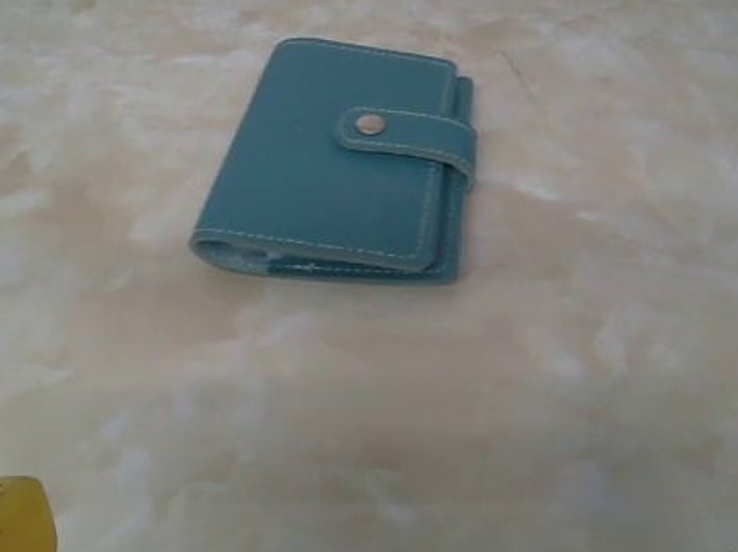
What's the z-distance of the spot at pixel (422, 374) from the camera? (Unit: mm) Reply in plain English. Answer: The camera sees the spot at pixel (422, 374) at a depth of 200 mm.
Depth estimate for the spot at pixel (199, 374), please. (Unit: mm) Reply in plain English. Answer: The distance from the camera to the spot at pixel (199, 374) is 202 mm.
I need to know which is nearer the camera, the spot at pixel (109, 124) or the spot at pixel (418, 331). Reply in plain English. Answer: Comparing the spot at pixel (109, 124) with the spot at pixel (418, 331), the nearer to the camera is the spot at pixel (418, 331).
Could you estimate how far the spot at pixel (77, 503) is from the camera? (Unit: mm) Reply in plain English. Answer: The spot at pixel (77, 503) sits 179 mm from the camera.
